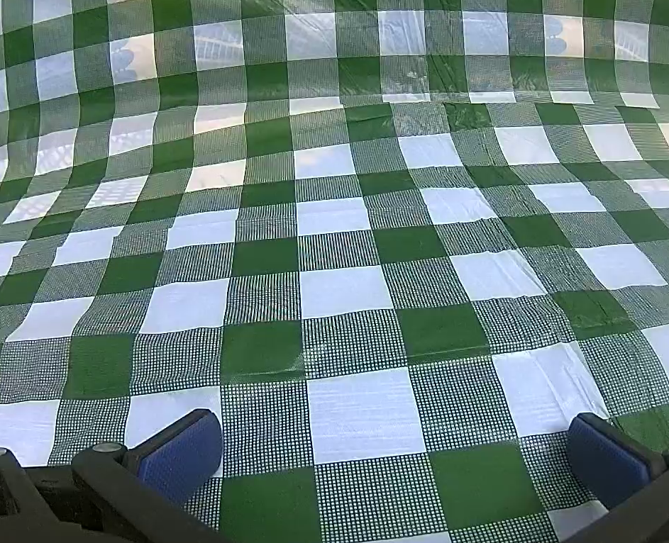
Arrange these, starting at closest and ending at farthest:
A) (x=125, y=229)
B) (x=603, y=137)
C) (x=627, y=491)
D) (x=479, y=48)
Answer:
(x=627, y=491)
(x=125, y=229)
(x=603, y=137)
(x=479, y=48)

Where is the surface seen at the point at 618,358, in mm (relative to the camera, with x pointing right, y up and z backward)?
(96, -30, -160)

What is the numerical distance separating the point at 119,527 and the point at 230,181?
0.230 meters

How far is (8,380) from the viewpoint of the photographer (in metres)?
0.175

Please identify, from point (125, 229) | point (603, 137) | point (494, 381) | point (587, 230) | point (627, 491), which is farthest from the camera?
point (603, 137)

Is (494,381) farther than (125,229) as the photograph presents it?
No

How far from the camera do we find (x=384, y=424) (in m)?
0.150

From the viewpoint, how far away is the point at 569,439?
0.130m

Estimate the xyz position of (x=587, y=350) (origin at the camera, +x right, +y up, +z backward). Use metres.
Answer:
(0.086, -0.027, -0.165)

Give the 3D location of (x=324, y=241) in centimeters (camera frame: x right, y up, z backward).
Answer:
(-0.4, 1.3, -23.0)

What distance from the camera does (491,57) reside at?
1.089ft

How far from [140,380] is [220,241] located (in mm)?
84

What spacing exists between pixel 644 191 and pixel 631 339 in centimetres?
12.6

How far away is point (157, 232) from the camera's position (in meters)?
0.248

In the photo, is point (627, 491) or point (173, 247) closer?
point (627, 491)

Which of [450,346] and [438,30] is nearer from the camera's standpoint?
[450,346]

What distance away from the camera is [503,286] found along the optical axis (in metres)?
0.195

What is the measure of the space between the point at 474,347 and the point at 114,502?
12.8cm

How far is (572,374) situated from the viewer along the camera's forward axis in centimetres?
15.7

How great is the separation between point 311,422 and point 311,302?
55 millimetres

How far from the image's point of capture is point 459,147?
29.4 centimetres

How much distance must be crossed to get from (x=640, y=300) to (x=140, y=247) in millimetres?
222

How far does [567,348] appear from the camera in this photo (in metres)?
0.167
